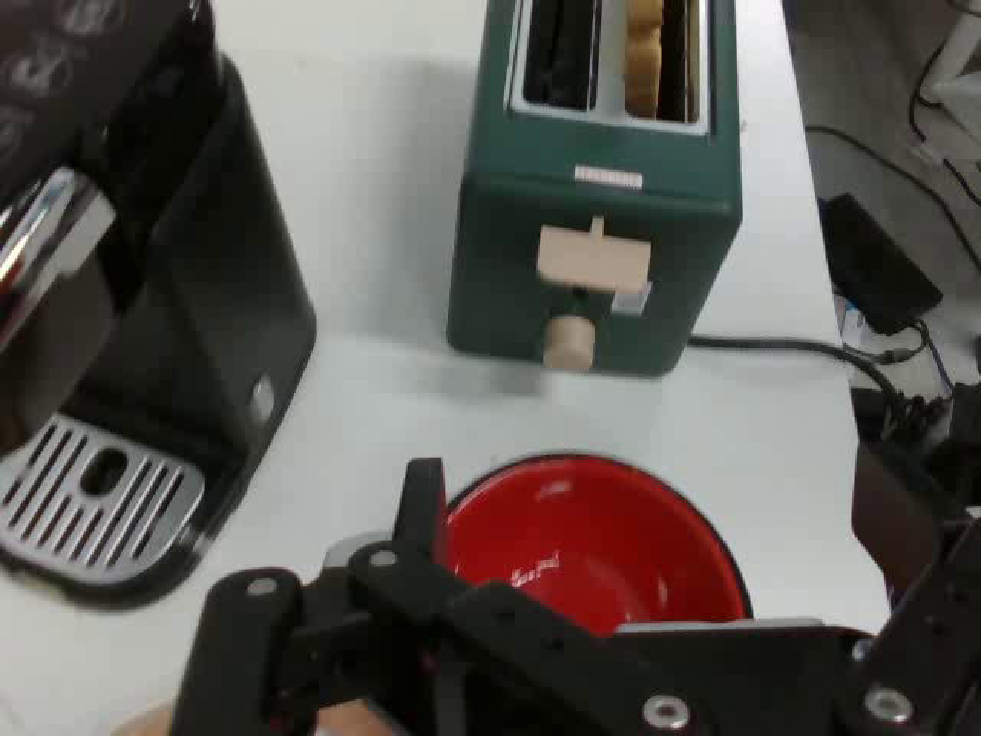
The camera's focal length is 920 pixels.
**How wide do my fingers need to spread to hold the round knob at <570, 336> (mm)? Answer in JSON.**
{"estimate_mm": 25}

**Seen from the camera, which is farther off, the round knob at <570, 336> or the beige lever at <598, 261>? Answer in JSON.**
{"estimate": "round knob"}

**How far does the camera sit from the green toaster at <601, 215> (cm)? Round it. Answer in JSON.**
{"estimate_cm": 41}

